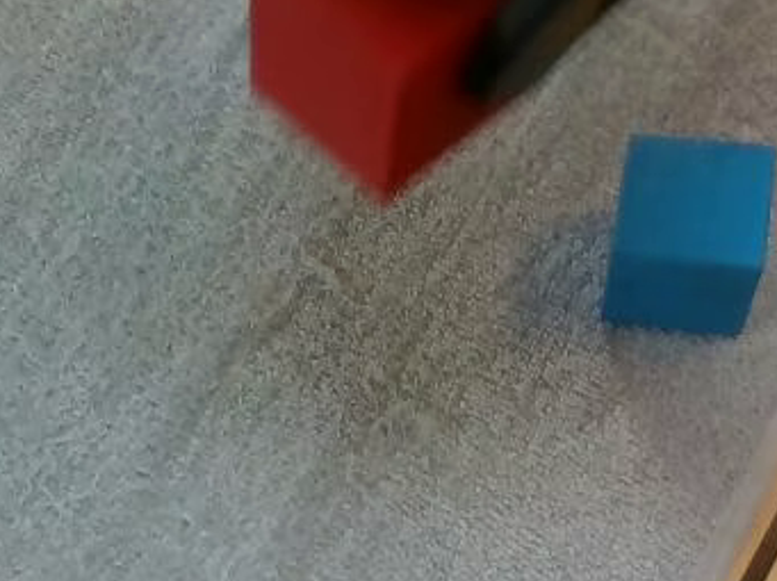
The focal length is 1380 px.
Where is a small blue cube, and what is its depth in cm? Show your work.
Location: (693, 231)
Opposite edges: (679, 334), (700, 139)
Size in pixels = √((700 − 679)² + (334 − 139)²) = 196 px
True size ≈ 5.5 cm
Depth = focal length × true size ÷ size in pixels = 1380 × 5.5 ÷ 196 = 38.7 cm
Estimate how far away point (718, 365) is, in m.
0.403
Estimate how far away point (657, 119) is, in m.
0.436
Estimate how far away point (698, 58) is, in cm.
44.2
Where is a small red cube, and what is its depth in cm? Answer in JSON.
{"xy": [383, 19], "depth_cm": 23.7}
